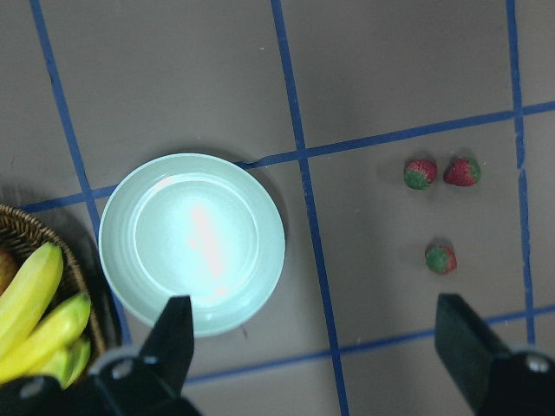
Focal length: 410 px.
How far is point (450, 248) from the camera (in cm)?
46.7
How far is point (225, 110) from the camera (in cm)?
42.7
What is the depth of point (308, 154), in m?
0.440
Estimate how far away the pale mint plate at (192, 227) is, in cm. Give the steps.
Actual size ≈ 19.6 cm
Edge pixels: (100, 222), (282, 264)
Size in pixels = √((282 − 100)² + (264 − 222)²) = 187 px
Distance = focal length × actual size ÷ size in pixels = 410 × 19.6 ÷ 187 = 43.0 cm
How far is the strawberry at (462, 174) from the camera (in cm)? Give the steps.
Actual size ≈ 2.9 cm
Edge pixels: (462, 158), (462, 185)
Size in pixels = 185 − 158 = 27 px
Distance = focal length × actual size ÷ size in pixels = 410 × 2.9 ÷ 27 = 44.0 cm
